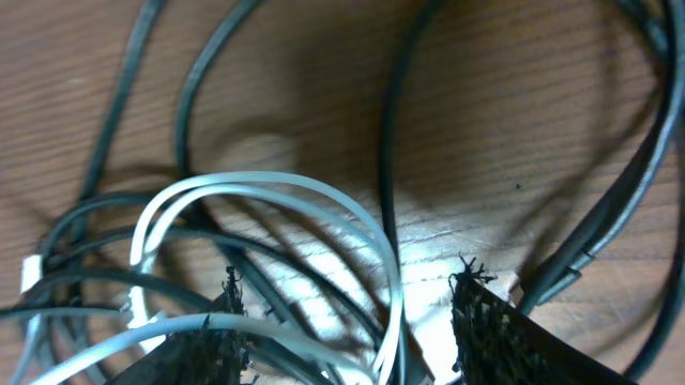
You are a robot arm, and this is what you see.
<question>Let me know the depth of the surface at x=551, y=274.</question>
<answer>4.8 inches</answer>
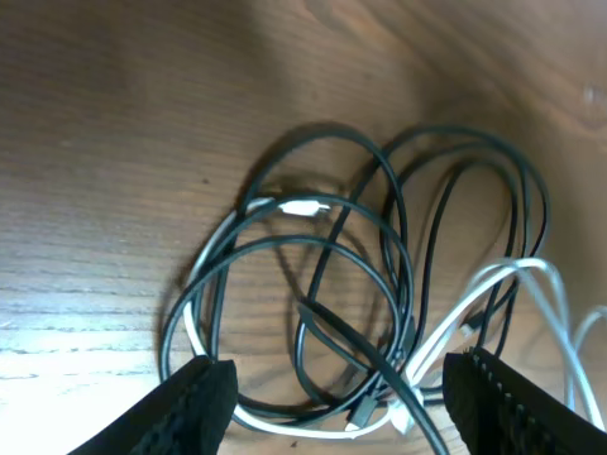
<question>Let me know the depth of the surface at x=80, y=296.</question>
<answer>6.9 inches</answer>
